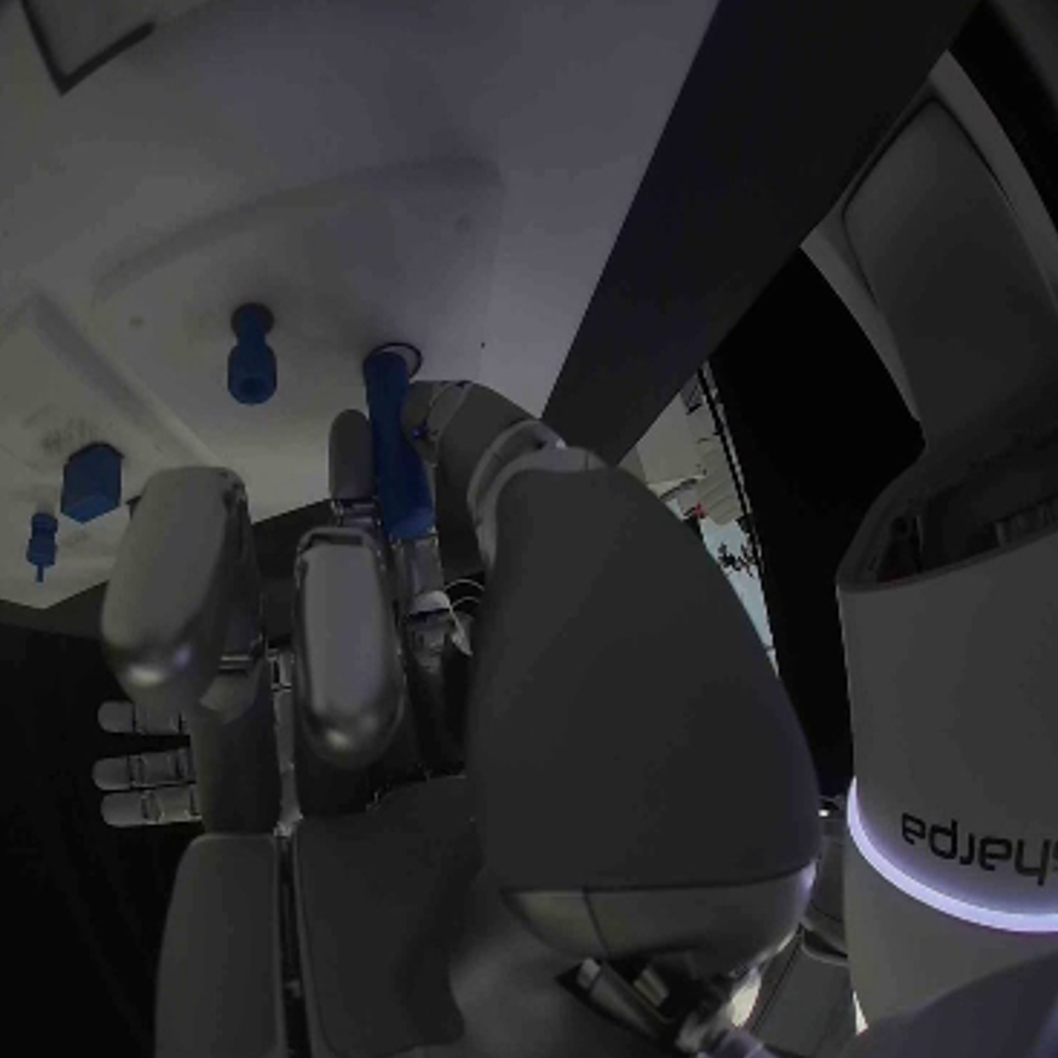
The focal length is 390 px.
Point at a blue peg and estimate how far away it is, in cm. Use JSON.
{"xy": [246, 353], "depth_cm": 8.5}
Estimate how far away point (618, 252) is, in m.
0.126
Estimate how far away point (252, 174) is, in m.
0.061
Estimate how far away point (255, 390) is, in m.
0.089
